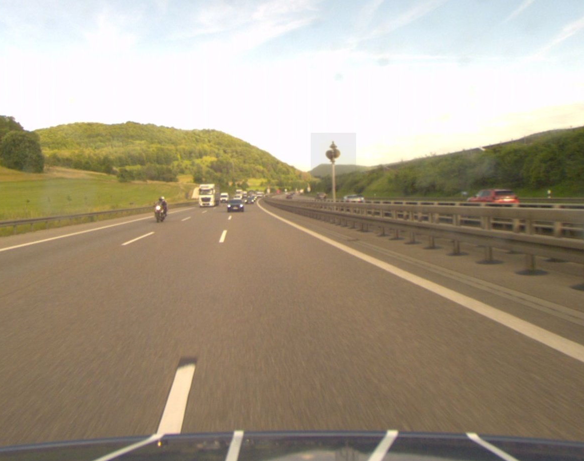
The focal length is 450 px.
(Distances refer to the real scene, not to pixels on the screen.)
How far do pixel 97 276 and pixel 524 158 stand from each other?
49.1 metres

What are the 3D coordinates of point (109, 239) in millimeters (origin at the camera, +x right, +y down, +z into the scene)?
(-8088, 372, 18963)

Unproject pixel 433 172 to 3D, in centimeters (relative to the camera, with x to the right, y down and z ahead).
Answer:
(1899, -815, 6572)

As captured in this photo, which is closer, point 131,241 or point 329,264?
point 329,264

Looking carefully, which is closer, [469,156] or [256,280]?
[256,280]

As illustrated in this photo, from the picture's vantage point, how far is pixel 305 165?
26495 mm

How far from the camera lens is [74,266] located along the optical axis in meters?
11.2

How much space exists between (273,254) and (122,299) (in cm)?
601

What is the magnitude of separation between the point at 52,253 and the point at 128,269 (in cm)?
510

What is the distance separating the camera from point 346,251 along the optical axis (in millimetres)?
13618

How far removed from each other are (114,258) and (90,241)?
6087 millimetres

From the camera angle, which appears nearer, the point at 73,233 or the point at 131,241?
the point at 131,241

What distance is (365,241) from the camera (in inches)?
632

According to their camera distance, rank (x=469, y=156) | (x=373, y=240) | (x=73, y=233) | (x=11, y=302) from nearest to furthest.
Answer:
(x=11, y=302), (x=373, y=240), (x=73, y=233), (x=469, y=156)

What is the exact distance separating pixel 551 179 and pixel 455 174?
16.5m

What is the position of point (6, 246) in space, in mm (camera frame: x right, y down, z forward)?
(-11135, 625, 16378)

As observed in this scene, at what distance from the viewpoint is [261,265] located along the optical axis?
1095cm

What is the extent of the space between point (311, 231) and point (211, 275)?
11703mm

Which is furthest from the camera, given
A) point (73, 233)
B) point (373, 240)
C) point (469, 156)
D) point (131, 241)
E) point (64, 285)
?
point (469, 156)

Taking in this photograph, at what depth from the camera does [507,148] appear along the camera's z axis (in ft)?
183

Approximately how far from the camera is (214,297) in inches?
301

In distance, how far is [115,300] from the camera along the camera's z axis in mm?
7458

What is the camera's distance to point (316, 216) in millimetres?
29500
